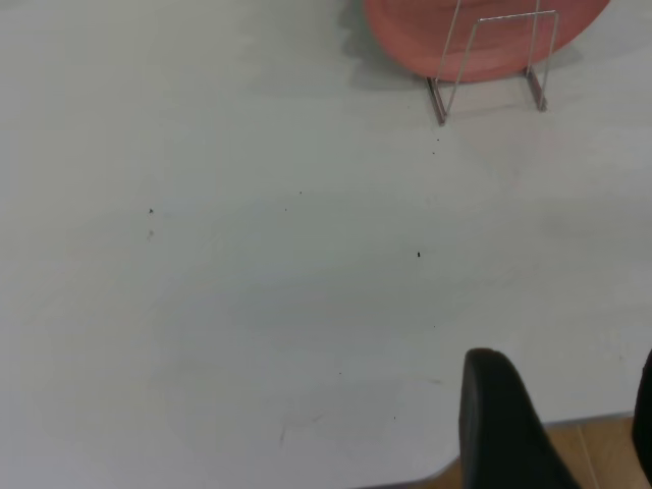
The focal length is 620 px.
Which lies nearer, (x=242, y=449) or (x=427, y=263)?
(x=242, y=449)

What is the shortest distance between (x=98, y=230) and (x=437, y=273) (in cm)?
27.1

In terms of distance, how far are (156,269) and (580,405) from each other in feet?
1.052

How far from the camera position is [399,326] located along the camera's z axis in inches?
17.74

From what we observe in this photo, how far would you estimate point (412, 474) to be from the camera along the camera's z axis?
0.406m

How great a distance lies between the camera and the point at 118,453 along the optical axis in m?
0.424

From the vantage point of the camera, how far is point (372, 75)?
55.8 centimetres

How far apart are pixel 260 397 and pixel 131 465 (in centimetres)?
9.4

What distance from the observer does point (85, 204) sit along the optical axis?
0.516 metres

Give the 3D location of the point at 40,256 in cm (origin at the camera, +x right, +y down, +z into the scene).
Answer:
(-23.1, 0.3, 49.7)

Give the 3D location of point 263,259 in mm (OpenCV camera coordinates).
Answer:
(-54, 6, 483)

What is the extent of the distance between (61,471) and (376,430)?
21.2cm

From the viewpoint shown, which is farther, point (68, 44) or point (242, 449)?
point (68, 44)

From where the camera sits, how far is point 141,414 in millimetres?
435

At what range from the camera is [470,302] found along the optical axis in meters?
0.456

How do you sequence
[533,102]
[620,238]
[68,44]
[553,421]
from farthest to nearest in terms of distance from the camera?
[68,44], [533,102], [620,238], [553,421]

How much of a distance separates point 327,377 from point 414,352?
6.3 centimetres

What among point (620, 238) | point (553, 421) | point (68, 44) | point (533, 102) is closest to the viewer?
point (553, 421)

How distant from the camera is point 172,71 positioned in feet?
1.887

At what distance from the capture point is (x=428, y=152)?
0.517 metres

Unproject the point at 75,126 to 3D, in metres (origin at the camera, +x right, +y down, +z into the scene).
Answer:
(-0.226, -0.110, 0.553)

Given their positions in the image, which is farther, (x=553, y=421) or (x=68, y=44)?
(x=68, y=44)

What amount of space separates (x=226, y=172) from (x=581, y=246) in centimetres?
28.6
